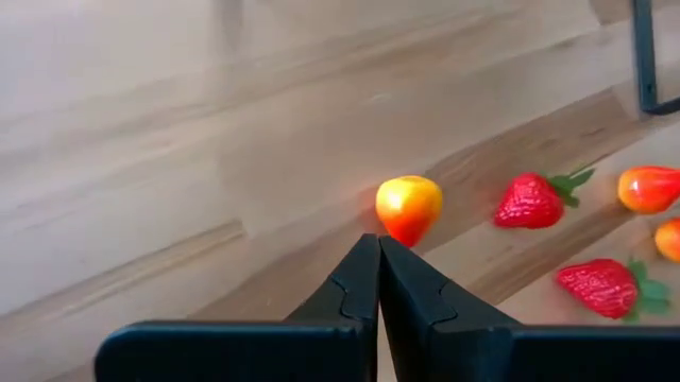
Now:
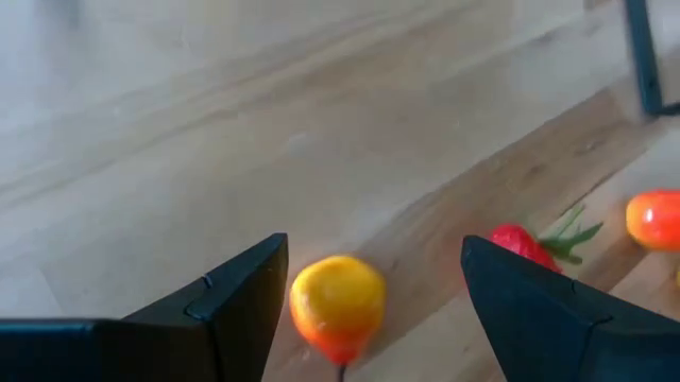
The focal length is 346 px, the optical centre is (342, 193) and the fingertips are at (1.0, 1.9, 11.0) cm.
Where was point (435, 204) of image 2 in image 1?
[472, 155]
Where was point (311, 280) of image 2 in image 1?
[394, 185]
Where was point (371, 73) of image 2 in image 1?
[432, 58]
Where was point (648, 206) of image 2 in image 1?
[635, 178]
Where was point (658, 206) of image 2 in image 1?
[642, 178]
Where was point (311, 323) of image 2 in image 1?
[394, 211]
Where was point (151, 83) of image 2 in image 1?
[284, 49]
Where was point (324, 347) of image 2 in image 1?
[400, 230]
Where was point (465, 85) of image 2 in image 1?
[501, 74]
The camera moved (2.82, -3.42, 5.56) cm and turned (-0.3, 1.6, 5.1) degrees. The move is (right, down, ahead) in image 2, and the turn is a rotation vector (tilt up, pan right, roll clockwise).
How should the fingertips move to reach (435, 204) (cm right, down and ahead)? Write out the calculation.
Match in image 1: (472, 155)
Lens distortion: small
Without the rotation = (472, 155) rotated by (0.3, -1.6, -5.1) degrees = (457, 143)
Disparity in y = 143 − 204 = -61 px
Pixels from centre = 143 − 193 = -50 px
Depth = (focal length × move down − pixels from centre × move ahead) / disparity = (346 × (-3.42) − (-50) × 5.56) / (-61) = (-1183.32 − (-278)) / (-61) = -905.32 / (-61) = 14.8 cm
Right of the camera = (x − centre x) × depth / focal length = (435 − 342) × 14.8 / 346 = 4.0 cm
Down from the camera = (y − centre y) × depth / focal length = (204 − 193) × 14.8 / 346 = 0.5 cm
Offset = (right, down, depth) − fingertips = (4.0, 0.5, 14.8) − (1.0, 1.9, 11.0) = (3.0, -1.4, 3.8) cm
Between the fingers? no
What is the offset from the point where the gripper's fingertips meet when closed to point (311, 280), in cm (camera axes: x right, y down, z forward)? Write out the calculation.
Match in image 1: (394, 185)
Lens distortion: small
Without the rotation = (394, 185) rotated by (0.3, -1.6, -5.1) degrees = (383, 179)
Disparity in y = 179 − 280 = -101 px
Pixels from centre = 179 − 193 = -14 px
Depth = (focal length × move down − pixels from centre × move ahead) / disparity = (346 × (-3.42) − (-14) × 5.56) / (-101) = (-1183.32 − (-77.84)) / (-101) = -1105.48 / (-101) = 10.9 cm
Right of the camera = (x − centre x) × depth / focal length = (311 − 342) × 10.9 / 346 = -1.0 cm
Down from the camera = (y − centre y) × depth / focal length = (280 − 193) × 10.9 / 346 = 2.7 cm
Offset = (right, down, depth) − fingertips = (-1.0, 2.7, 10.9) − (1.0, 1.9, 11.0) = (-2.0, 0.8, -0.1) cm
Between the fingers? yes
